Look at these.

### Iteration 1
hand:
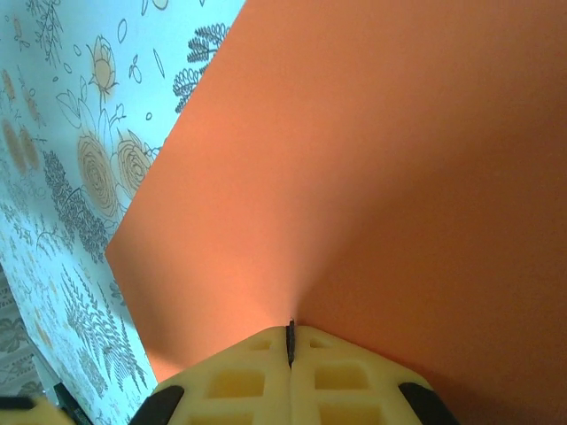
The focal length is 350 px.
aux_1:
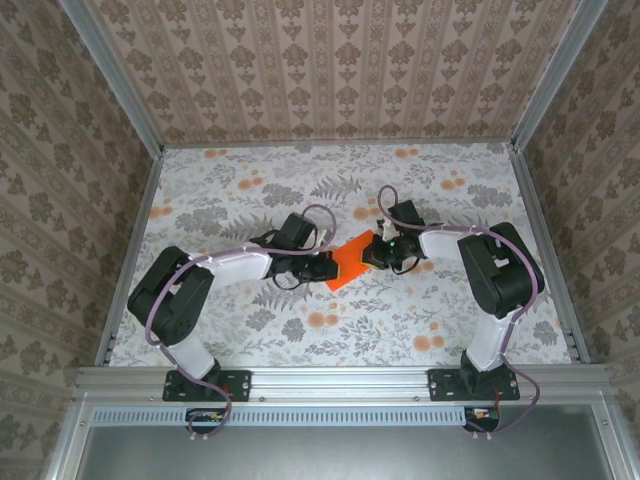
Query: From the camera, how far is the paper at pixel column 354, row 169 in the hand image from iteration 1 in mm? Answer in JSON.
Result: {"answer_mm": 69}

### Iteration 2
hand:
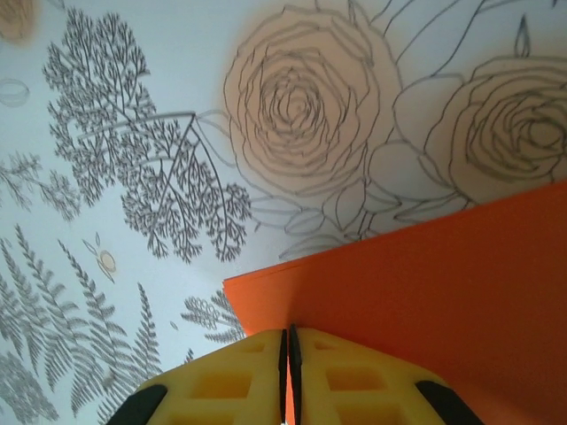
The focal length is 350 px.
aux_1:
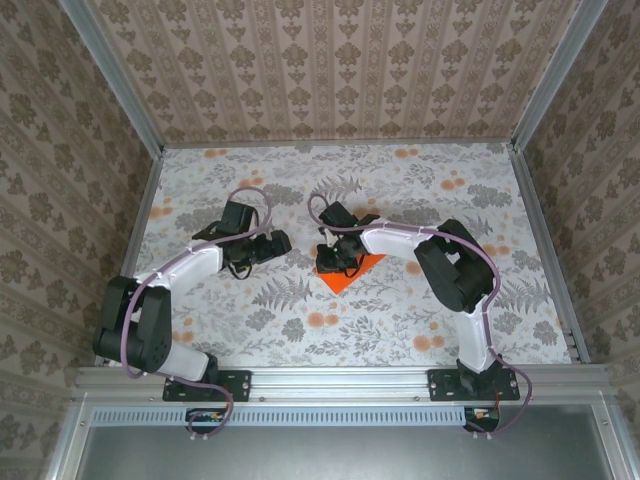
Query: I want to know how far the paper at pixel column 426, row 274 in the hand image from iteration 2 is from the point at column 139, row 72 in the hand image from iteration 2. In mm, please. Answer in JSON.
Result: {"answer_mm": 88}

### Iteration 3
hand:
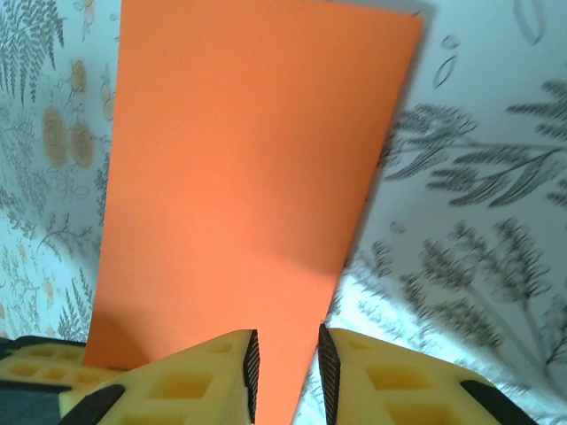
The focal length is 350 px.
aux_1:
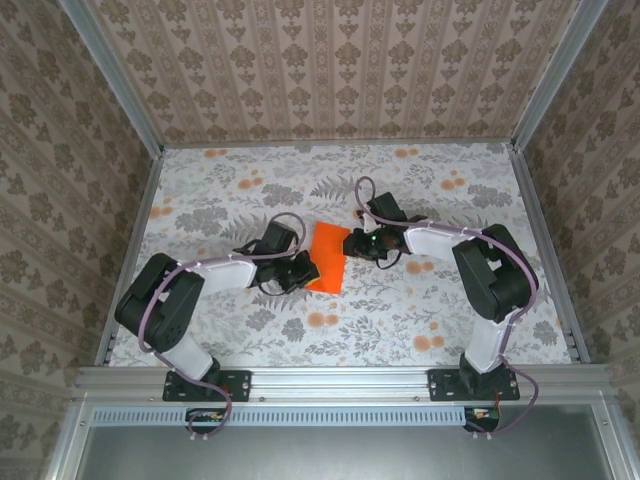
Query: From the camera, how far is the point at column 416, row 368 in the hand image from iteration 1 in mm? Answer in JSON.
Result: {"answer_mm": 71}
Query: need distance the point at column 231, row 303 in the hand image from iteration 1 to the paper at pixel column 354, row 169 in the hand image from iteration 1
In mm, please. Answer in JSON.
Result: {"answer_mm": 66}
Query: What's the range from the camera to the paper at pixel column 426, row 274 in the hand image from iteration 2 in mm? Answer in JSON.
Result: {"answer_mm": 72}
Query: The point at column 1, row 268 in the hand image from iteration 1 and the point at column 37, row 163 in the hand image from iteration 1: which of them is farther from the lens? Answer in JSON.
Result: {"answer": "point at column 1, row 268 in the hand image from iteration 1"}
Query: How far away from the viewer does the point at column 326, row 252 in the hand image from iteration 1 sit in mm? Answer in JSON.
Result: {"answer_mm": 80}
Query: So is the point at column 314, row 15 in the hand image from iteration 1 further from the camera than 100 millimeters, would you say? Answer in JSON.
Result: {"answer": false}
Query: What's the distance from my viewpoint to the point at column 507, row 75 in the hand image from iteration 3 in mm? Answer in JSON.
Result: {"answer_mm": 80}
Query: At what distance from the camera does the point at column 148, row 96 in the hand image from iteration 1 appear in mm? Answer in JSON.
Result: {"answer_mm": 111}
